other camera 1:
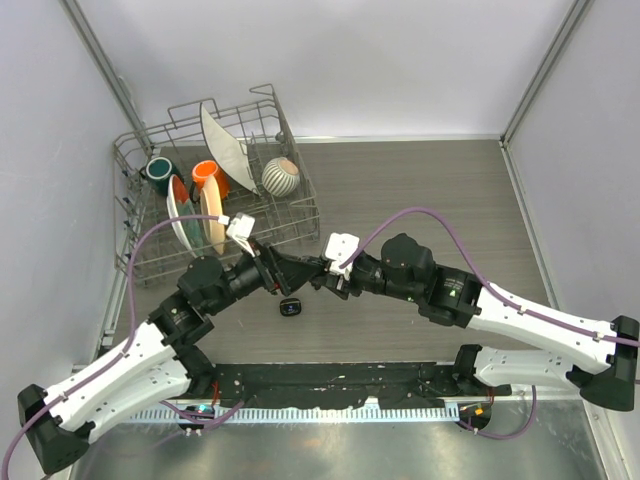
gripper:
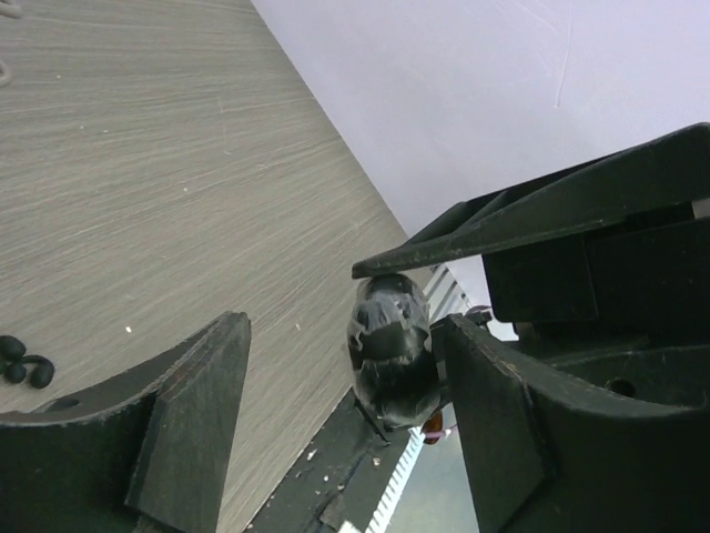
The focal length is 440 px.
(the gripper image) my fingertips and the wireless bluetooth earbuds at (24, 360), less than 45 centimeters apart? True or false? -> True
